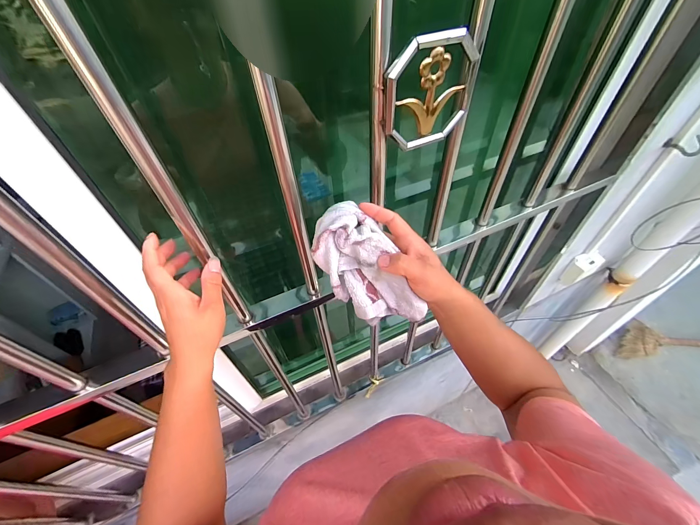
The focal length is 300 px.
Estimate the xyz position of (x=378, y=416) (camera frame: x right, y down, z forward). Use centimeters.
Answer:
(11.8, 62.8, 123.0)

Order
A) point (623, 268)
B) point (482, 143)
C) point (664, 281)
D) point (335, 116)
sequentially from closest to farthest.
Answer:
point (482, 143) → point (335, 116) → point (623, 268) → point (664, 281)

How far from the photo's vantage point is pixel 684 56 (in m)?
0.518

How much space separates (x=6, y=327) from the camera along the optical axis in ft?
5.224

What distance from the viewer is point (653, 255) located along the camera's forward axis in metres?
1.076

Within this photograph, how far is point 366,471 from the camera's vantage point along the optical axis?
0.298 meters

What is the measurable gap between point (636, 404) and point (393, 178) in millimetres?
2591

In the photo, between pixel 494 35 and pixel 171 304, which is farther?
pixel 494 35

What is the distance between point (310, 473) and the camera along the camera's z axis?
324 millimetres

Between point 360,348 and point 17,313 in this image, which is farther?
point 17,313

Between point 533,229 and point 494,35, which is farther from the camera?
point 533,229

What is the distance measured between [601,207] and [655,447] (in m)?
2.052

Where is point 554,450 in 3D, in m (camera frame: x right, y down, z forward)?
(0.171, 0.157, 0.251)

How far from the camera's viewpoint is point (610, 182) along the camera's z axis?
2.378ft

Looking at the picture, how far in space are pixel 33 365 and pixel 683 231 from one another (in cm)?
175.2

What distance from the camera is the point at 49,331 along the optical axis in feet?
6.178

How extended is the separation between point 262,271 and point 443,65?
1852 millimetres

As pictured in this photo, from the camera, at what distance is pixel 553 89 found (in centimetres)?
64.8

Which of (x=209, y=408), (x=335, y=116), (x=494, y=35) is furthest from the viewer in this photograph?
(x=335, y=116)

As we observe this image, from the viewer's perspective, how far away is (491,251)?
1.024m

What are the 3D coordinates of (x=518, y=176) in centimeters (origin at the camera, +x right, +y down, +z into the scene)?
(44.3, -22.6, 79.0)

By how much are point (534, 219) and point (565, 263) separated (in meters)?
0.280

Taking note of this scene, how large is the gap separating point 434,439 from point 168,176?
1.231 ft
